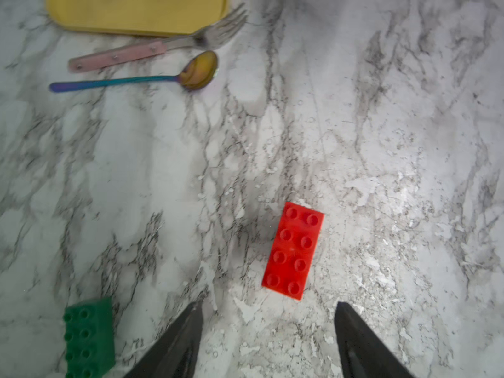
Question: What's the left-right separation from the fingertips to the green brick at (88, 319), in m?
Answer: left: 0.158

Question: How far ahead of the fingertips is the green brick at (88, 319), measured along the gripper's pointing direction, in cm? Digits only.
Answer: 5.9

